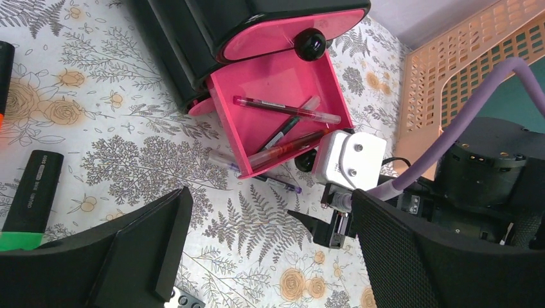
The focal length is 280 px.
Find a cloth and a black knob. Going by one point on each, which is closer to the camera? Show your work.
Cloth: at (91, 111), depth ≈ 29.0 cm
Black knob: at (309, 42), depth ≈ 25.4 cm
Comparison: 25.4 < 29.0
Closer: black knob
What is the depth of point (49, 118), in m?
0.269
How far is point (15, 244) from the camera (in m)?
0.224
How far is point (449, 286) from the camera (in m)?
0.065
